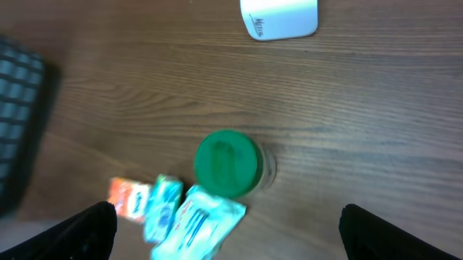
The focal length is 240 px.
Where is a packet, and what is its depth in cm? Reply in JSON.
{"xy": [210, 214], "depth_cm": 28.0}
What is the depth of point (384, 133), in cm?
24.8
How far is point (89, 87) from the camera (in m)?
0.457
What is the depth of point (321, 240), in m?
0.251
